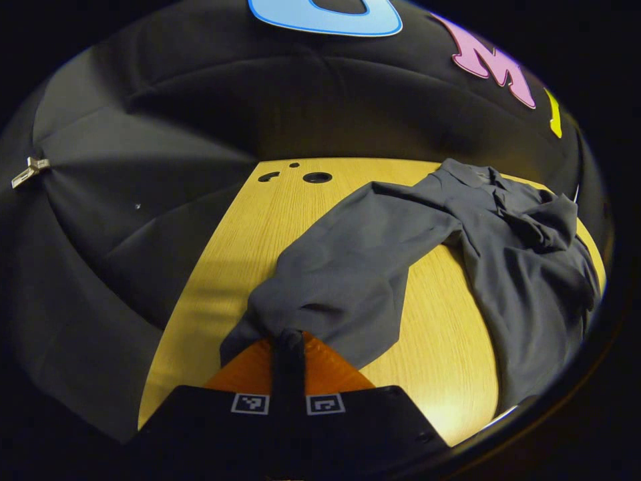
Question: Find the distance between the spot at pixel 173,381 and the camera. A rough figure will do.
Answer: About 10 cm.

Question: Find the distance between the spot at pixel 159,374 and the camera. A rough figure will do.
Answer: About 11 cm.

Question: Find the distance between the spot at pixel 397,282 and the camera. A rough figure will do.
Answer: About 18 cm.

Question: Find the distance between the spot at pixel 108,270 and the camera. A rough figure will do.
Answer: About 25 cm.

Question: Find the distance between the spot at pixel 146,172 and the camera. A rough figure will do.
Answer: About 29 cm.

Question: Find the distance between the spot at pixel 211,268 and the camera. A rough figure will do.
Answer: About 21 cm.

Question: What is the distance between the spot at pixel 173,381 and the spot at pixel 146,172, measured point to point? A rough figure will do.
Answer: About 40 cm.

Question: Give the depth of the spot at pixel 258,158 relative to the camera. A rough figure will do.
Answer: About 43 cm.

